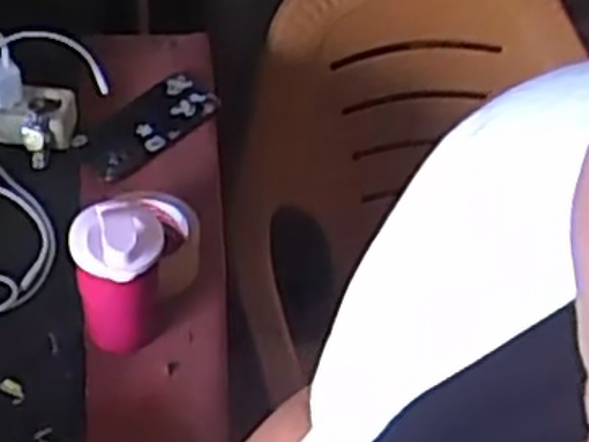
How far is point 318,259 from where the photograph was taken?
4.477 ft

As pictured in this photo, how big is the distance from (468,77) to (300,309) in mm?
386

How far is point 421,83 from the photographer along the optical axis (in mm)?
1348

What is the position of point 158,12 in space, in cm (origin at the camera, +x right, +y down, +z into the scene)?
(-23.9, -36.6, 173.7)

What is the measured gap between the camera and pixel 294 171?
4.292ft

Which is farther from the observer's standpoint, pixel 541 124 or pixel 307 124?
pixel 307 124

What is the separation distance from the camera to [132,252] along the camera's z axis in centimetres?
78.3

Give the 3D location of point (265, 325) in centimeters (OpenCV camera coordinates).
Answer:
(-3.9, 13.9, 132.9)

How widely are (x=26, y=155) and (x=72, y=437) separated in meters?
0.33

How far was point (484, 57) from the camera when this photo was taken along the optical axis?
1.37 meters

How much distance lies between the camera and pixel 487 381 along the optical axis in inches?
10.85

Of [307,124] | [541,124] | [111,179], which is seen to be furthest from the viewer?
[307,124]

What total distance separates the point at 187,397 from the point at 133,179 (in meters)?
0.26

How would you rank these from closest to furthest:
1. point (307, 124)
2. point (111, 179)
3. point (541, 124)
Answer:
point (541, 124) < point (111, 179) < point (307, 124)

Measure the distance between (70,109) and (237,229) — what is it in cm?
32.3

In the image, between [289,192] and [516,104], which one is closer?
[516,104]

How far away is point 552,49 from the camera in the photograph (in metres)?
1.40

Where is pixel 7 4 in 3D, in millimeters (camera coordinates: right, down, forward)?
(-395, -299, 1348)

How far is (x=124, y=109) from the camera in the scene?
107.4 centimetres

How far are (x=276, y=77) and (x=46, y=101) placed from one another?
0.32m

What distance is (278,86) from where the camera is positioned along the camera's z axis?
49.40 inches

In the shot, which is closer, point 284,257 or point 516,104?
point 516,104

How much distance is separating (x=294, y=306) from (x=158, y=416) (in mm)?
518
